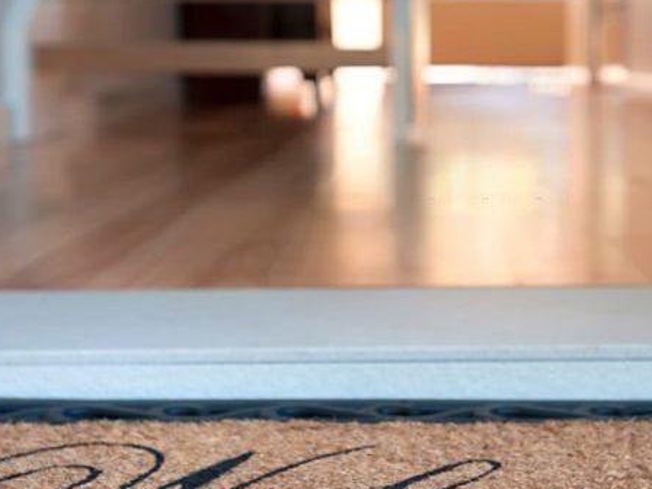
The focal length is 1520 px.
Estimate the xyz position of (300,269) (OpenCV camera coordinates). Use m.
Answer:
(-0.03, 0.03, 1.69)

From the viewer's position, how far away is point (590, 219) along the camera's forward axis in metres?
2.11

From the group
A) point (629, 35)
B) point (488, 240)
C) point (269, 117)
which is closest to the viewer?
point (488, 240)

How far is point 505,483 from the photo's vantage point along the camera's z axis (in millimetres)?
1059

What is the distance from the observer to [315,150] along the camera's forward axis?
3501mm

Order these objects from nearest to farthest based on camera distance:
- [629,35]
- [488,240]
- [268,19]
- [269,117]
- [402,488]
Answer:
[402,488]
[488,240]
[269,117]
[268,19]
[629,35]

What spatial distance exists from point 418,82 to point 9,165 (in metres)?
1.40

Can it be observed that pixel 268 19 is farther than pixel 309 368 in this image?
Yes

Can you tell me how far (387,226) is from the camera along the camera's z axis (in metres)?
2.05

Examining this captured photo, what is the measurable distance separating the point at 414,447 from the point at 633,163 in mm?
2024

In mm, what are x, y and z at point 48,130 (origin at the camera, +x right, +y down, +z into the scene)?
(-749, -310, 4174)

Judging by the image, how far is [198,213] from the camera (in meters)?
2.26

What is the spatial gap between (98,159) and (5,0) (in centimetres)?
84

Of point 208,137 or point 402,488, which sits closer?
point 402,488

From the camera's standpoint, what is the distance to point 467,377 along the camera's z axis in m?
1.27

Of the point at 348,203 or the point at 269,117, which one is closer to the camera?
the point at 348,203

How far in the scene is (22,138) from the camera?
390cm

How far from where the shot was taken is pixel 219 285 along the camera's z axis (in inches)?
63.1

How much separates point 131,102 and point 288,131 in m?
1.18

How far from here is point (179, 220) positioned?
2175 mm

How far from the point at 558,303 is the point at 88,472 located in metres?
0.51

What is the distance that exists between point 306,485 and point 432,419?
0.57 feet

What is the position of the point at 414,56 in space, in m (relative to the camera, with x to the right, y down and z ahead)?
(0.23, -0.50, 4.02)
